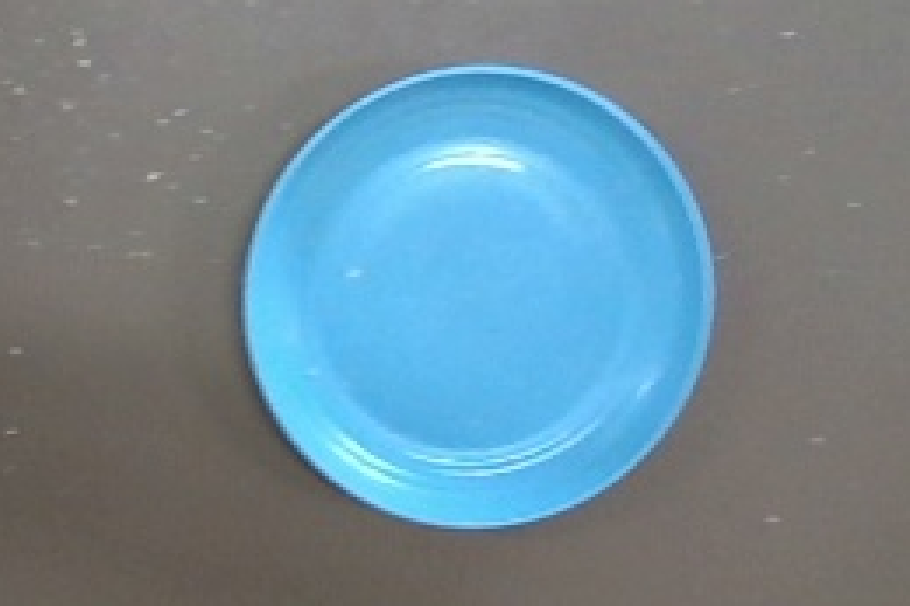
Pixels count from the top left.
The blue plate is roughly 198 mm across.
